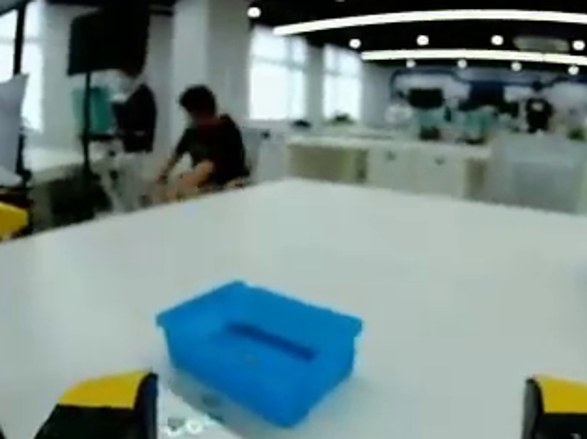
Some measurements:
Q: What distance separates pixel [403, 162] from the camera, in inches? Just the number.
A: 107.0
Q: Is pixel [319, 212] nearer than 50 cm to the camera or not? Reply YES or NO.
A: NO
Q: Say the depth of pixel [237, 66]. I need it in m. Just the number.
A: 4.149
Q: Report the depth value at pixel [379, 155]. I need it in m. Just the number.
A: 2.816
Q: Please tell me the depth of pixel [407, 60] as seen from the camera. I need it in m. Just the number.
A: 4.566
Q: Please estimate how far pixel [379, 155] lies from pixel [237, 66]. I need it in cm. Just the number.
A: 221.9
